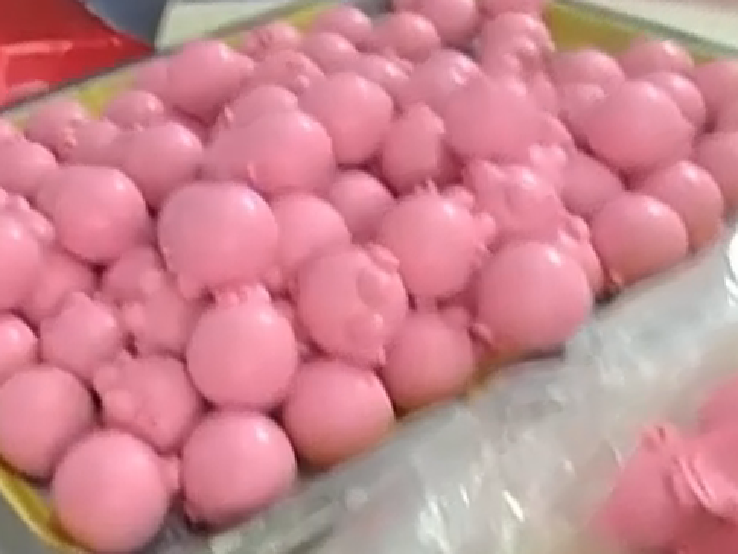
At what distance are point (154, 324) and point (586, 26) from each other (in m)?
0.285

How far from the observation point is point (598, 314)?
0.333m

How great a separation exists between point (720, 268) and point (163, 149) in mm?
178

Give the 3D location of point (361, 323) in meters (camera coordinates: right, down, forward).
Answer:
(-0.002, 0.012, 0.309)

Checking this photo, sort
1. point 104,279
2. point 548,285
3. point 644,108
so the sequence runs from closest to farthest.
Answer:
point 548,285 → point 104,279 → point 644,108

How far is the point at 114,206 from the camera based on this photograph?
1.155 ft

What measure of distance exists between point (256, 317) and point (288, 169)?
0.055 metres

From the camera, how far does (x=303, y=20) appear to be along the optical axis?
1.756 ft

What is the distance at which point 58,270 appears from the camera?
350 mm

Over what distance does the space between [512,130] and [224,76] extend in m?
0.125

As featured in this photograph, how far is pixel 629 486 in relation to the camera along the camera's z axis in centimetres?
29.1

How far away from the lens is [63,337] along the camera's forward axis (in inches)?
13.14

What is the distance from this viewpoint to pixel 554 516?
29.0 centimetres

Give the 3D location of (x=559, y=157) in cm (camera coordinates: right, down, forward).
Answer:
(6.0, -3.8, 38.3)

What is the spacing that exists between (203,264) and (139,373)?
0.114 ft

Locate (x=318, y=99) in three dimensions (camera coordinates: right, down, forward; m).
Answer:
(-0.017, -0.059, 0.387)

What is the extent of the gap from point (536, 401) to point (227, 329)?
0.079m

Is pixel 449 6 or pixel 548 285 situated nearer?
pixel 548 285

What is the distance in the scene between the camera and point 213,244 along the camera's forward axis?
311mm

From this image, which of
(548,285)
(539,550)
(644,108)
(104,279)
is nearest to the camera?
(539,550)

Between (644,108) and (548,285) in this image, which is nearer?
(548,285)

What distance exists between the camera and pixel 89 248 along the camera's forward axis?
1.170 feet

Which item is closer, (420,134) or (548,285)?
(548,285)
